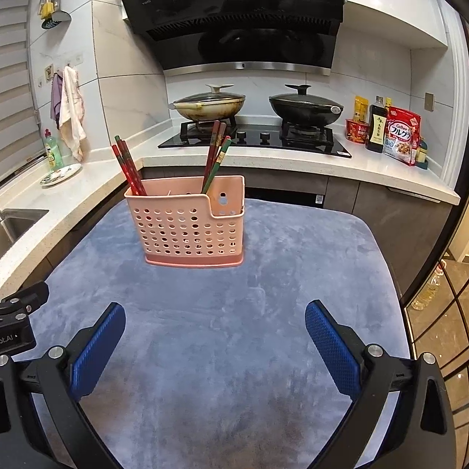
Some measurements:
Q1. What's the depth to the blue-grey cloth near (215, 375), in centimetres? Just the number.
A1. 25.3

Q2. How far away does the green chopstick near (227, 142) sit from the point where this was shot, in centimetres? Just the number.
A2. 30.8

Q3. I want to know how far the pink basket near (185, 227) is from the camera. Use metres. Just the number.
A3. 0.352

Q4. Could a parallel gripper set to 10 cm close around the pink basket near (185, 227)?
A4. no

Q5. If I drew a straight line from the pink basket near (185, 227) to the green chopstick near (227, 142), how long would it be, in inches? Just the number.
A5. 5.8

